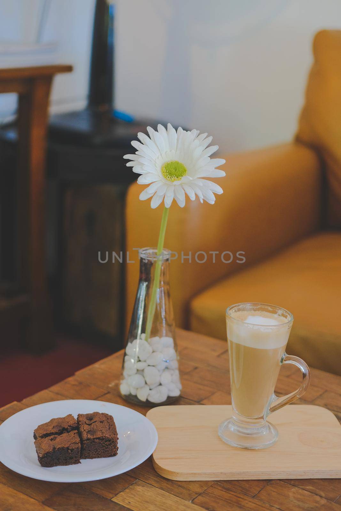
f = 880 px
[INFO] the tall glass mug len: 6 inches
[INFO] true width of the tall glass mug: 3 inches
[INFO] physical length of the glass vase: 7 inches
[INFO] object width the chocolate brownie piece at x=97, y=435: 2 inches
